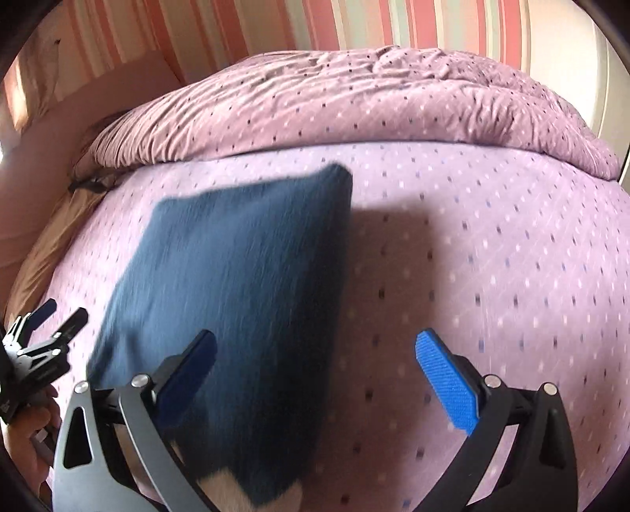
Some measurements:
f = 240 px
What is the distance between the camera and the surface at x=325, y=308 in meters? -> 0.178 meters
camera to the surface at x=332, y=98 distance pls
[meters] -> 0.391 meters
How far are the surface at x=234, y=408 and the surface at x=332, y=98 from each other in meters? -> 0.487 meters
Is the surface at x=388, y=193 farther from the camera than the surface at x=392, y=75, or is it the other way around? -> the surface at x=392, y=75
distance from camera to the surface at x=234, y=408 in meters? -> 0.124 meters
Quick one: depth of the surface at x=371, y=451 in meters? -> 0.147 meters
What's the depth of the surface at x=237, y=219 in this frame in meters? -> 0.207 meters
need distance the surface at x=237, y=219 to the surface at x=392, y=75
[meters] -> 0.481 meters
